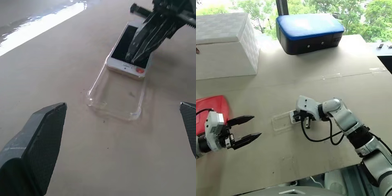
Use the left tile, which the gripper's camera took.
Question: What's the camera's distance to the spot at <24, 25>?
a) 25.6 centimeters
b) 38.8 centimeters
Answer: a)

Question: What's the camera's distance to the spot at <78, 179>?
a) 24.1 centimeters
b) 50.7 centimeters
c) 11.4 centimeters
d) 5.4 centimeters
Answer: c)

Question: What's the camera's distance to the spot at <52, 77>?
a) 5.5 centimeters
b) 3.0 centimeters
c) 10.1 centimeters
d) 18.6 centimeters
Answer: d)

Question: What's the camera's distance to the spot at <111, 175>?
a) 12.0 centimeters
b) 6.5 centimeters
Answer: a)

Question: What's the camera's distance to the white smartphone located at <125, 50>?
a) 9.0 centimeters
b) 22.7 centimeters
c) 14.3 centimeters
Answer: b)

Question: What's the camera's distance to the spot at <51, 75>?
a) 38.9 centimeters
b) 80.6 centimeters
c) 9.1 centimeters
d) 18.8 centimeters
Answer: d)

